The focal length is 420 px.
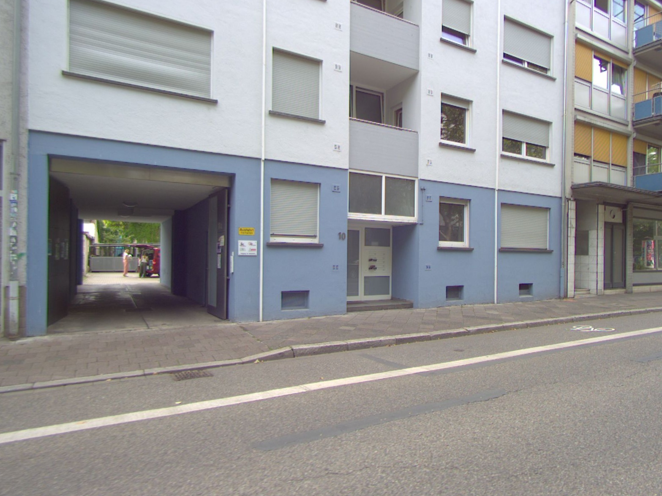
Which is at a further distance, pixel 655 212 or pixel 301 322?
pixel 655 212

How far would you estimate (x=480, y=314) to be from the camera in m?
9.95

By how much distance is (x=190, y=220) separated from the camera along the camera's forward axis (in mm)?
12907

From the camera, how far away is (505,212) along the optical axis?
42.4ft

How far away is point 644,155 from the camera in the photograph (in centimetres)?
1893

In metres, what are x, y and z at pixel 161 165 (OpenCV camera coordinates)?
(-3.34, -1.57, 8.32)

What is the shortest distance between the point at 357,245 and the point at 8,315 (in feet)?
25.2

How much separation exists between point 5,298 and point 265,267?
175 inches

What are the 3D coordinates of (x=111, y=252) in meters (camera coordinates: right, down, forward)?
(-19.15, 0.35, 36.90)

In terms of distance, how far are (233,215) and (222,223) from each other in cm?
41

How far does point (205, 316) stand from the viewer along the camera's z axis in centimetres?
896

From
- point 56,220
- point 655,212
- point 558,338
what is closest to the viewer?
point 558,338

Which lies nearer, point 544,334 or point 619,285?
point 544,334

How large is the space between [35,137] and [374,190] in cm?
701

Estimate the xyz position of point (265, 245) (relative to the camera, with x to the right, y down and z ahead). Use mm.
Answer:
(-1405, -52, 9067)

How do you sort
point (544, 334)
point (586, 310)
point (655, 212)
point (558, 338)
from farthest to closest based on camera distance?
1. point (655, 212)
2. point (586, 310)
3. point (544, 334)
4. point (558, 338)

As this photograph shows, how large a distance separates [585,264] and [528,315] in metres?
7.39

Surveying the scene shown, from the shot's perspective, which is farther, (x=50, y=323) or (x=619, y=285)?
(x=619, y=285)

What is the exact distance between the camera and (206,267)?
1008 cm

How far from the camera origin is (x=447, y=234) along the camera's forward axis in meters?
13.5

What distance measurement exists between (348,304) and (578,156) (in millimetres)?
10727

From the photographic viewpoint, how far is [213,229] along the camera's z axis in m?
9.50

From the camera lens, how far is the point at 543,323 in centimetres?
949
